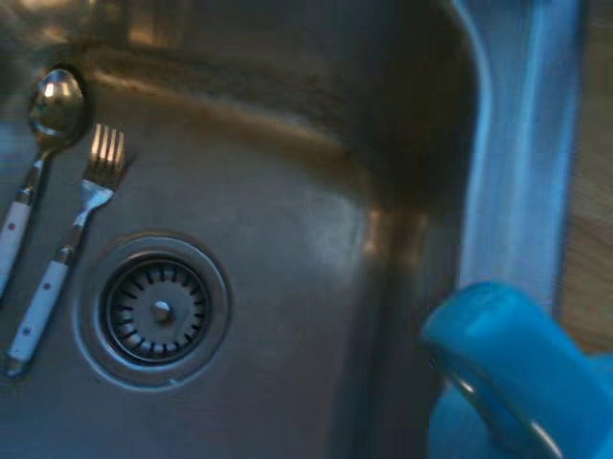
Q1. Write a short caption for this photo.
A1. Fork and spoon in a sink

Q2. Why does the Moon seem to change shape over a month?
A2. As it orbits the Earth, we see different amounts of its sunlit side.

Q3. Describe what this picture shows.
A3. A fork and a spoon with pale handles lie beside the drain of a metal sink, with a shiny blue object at the lower right.

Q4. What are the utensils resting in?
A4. A metal sink

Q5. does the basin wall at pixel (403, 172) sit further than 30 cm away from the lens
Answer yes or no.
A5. yes

